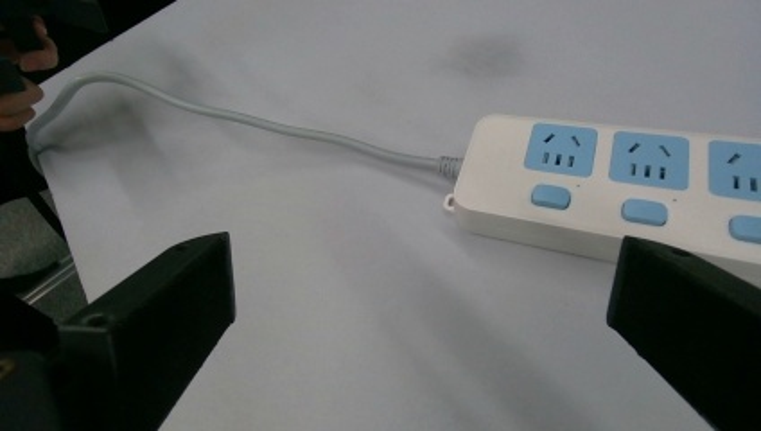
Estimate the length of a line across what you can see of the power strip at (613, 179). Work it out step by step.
Actual span ~ 7.2 cm
Edges: (600, 257), (622, 128)
Apparent span = sqrt((622 - 600)**2 + (257 - 128)**2) = 131 px
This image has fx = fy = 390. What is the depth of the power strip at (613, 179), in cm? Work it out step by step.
Distance from the camera = focal length * actual span / apparent span = 390 * 7.2 / 131 = 21.4 cm
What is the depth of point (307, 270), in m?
0.248
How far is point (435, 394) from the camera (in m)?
0.192
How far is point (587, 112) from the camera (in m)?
0.256
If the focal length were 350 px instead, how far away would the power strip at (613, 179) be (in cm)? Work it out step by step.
Distance from the camera = focal length * actual span / apparent span = 350 * 7.2 / 131 = 19.2 cm
